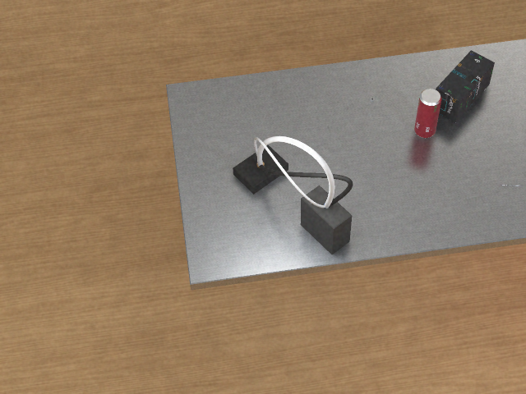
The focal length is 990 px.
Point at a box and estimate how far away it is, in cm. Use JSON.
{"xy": [464, 85], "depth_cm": 244.9}
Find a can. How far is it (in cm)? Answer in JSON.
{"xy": [427, 112], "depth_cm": 238.4}
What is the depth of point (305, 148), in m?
2.058
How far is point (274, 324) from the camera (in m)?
2.933
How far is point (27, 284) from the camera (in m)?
3.032
